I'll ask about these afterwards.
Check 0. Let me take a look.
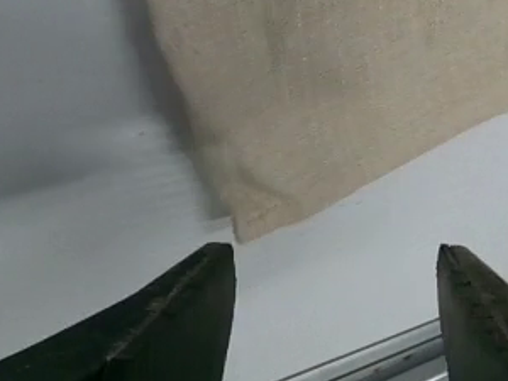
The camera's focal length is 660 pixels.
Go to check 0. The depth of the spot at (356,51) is 18.5 cm.
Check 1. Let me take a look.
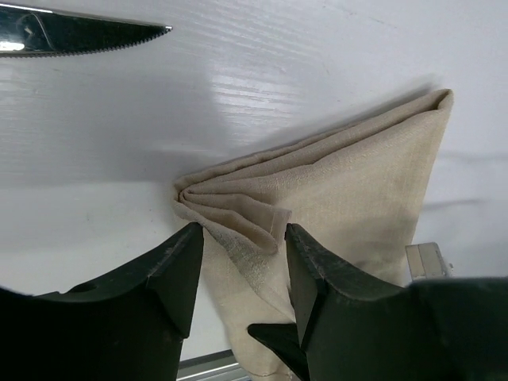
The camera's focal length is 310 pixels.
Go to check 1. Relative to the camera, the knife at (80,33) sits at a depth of 10.7 cm.
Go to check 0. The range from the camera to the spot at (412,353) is 28.5 cm.
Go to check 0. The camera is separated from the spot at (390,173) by 21.8 cm.
